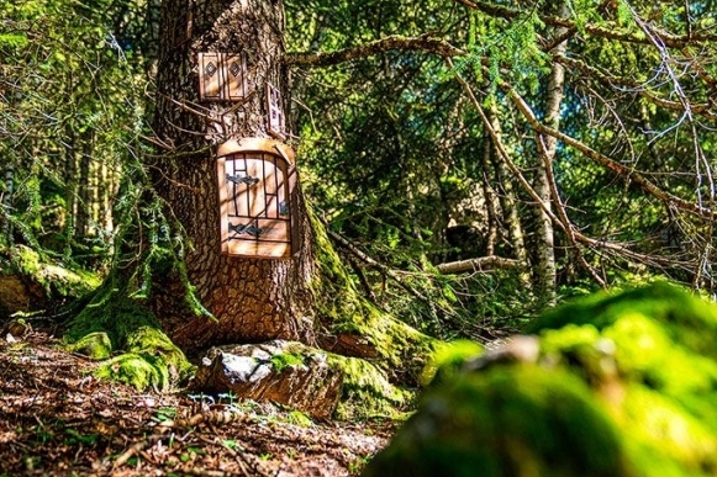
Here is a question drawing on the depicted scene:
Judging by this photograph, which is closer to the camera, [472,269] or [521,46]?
[521,46]

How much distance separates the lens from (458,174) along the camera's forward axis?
353 inches

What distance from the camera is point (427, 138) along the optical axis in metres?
8.22

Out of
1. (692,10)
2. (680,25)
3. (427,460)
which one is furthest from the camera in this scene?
(692,10)

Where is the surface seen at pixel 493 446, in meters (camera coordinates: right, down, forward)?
(0.23, 0.36, 1.16)

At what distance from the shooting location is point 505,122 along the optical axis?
8076 mm

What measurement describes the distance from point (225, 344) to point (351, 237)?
119 inches

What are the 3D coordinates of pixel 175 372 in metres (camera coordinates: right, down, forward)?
(-1.25, 0.92, 4.52)

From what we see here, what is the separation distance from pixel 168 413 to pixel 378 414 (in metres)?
1.95

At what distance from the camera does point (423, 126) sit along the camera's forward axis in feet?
27.2

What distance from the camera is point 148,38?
301 inches

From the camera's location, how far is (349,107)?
8741 millimetres

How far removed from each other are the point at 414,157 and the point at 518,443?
7.12 m

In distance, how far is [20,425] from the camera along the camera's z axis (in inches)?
125

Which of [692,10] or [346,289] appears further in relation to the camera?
[692,10]

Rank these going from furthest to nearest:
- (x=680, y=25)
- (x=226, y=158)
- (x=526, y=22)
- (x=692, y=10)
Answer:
(x=692, y=10) → (x=680, y=25) → (x=226, y=158) → (x=526, y=22)

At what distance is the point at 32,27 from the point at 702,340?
4.40 m

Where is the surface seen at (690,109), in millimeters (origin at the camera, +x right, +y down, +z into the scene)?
(1736, -679, 3400)

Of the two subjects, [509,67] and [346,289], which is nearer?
[509,67]

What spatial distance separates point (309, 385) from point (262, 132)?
1.91 m

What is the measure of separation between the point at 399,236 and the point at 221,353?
3.55 metres

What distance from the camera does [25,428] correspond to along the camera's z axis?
3.14 metres

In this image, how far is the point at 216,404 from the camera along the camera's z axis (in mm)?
4165
